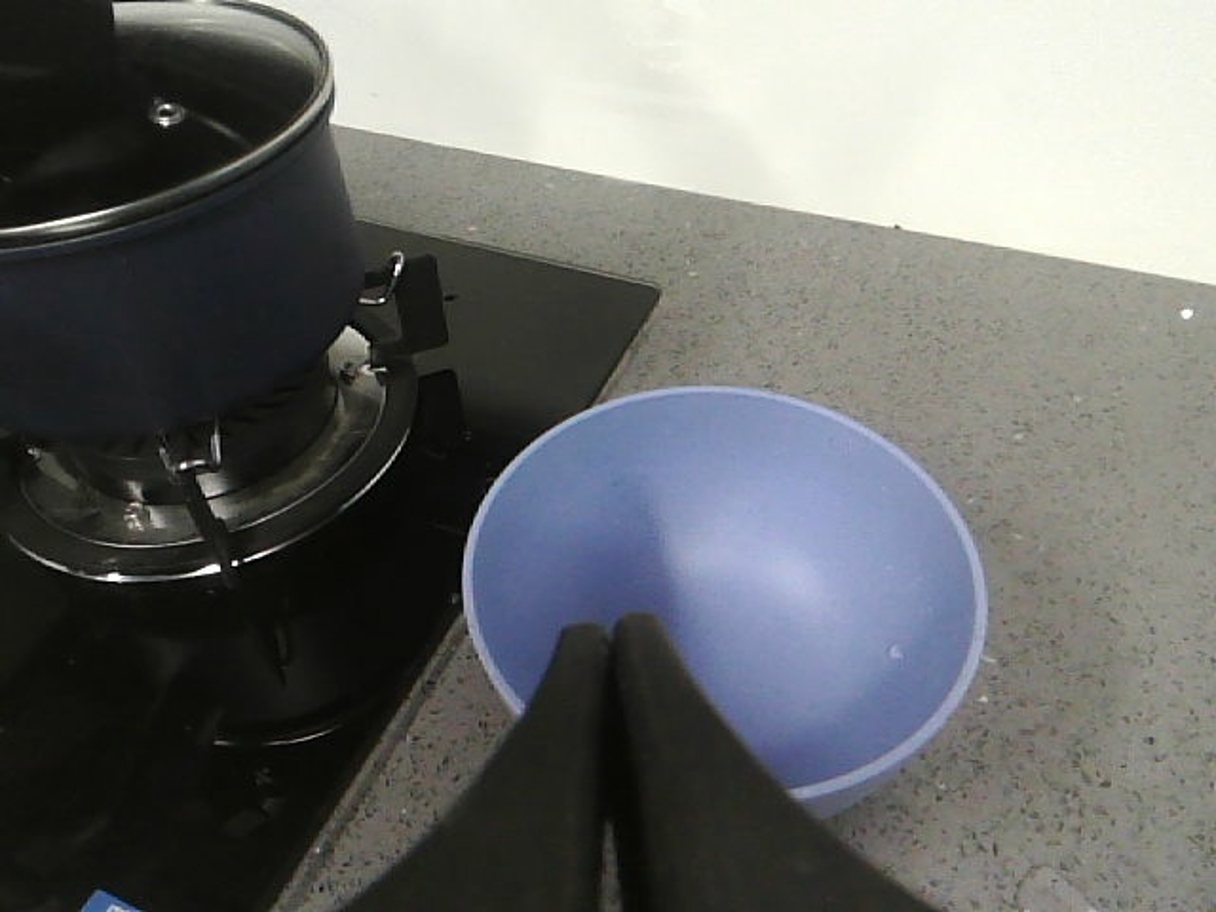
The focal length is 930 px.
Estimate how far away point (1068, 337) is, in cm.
45.1
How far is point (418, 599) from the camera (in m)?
0.35
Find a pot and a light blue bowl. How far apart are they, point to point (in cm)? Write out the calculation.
Pot: at (183, 265), depth ≈ 28.3 cm
Light blue bowl: at (808, 569), depth ≈ 33.2 cm
Difference across the image ≈ 22.3 cm
Depth difference = 33.2 - 28.3 = 4.9 cm
Straight-line distance = sqrt(difference across the image^2 + depth difference^2) = sqrt(22.3^2 + 4.9^2) = 22.8 cm
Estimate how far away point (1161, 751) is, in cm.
30.1
